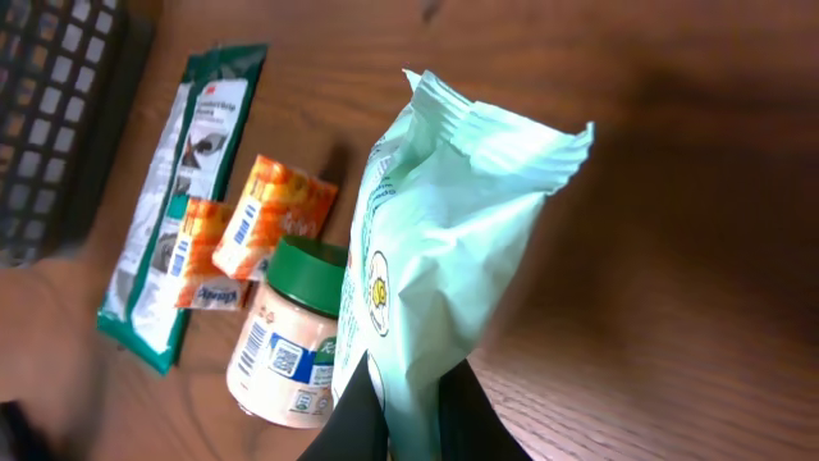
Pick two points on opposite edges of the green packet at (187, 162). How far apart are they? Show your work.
True span ≈ 29.8 cm
Opposite edges: (133, 349), (221, 47)
Span in pixels = √((221 - 133)² + (349 - 47)²) = 315 px
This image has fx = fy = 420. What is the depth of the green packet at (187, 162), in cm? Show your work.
Distance from the camera = focal length × true span / span in pixels = 420 × 29.8 / 315 = 39.7 cm
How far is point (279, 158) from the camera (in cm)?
32.6
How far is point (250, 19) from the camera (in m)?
0.40
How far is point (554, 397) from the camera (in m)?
0.18
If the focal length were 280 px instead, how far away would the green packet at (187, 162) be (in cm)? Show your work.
Distance from the camera = focal length × true span / span in pixels = 280 × 29.8 / 315 = 26.5 cm
